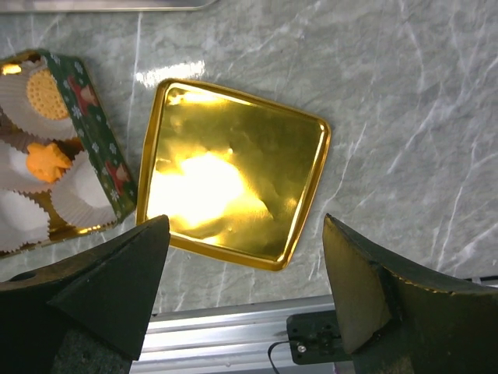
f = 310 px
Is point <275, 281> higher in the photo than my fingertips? no
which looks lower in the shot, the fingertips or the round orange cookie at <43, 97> the fingertips
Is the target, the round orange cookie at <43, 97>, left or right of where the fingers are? left
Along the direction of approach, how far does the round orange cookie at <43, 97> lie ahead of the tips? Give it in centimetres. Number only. 17.3
